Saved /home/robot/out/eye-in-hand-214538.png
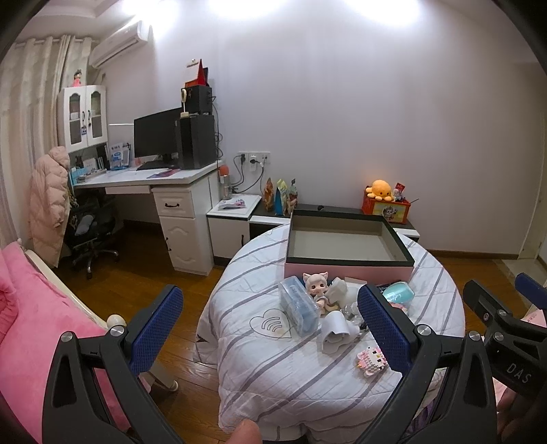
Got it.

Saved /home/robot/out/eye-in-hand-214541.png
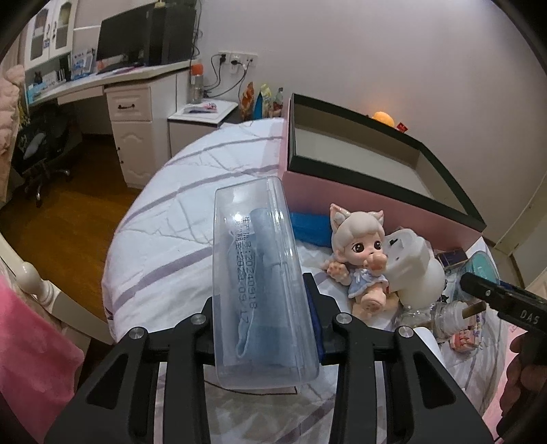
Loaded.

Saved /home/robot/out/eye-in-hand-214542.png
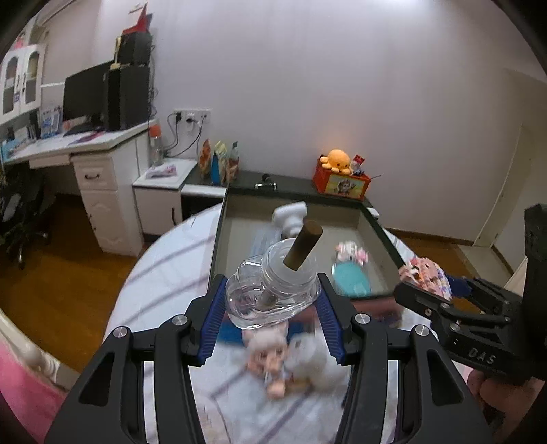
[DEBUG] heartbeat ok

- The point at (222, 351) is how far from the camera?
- 0.19 m
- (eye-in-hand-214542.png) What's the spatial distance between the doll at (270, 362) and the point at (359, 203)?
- 0.35 m
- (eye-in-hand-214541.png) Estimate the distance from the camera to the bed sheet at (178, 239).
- 0.14 m
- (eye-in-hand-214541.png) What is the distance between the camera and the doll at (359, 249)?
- 0.13 m
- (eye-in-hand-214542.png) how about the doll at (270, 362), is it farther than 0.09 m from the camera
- Yes
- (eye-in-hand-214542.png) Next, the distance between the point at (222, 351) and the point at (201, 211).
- 1.01 m
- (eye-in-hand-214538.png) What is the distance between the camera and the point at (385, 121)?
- 1.21 m
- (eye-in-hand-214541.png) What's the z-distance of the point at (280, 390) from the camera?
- 0.09 m
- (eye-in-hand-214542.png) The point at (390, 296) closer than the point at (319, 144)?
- Yes
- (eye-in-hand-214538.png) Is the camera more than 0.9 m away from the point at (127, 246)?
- Yes
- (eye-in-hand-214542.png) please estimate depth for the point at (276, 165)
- 1.36 m
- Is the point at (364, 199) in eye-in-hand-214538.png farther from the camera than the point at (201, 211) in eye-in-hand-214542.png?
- Yes
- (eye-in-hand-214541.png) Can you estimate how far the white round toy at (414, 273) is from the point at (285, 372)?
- 0.11 m
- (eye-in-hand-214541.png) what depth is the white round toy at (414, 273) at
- 0.12 m
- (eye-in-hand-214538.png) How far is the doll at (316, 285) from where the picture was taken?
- 0.36 m
